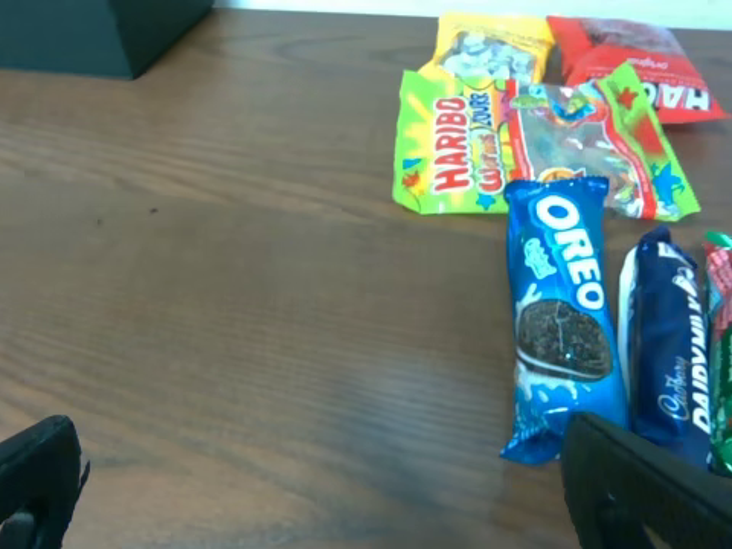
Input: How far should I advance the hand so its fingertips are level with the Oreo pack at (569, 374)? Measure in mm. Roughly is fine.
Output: 90 millimetres
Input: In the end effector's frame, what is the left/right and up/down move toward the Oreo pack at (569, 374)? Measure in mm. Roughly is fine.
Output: 102 millimetres right, then 47 millimetres down
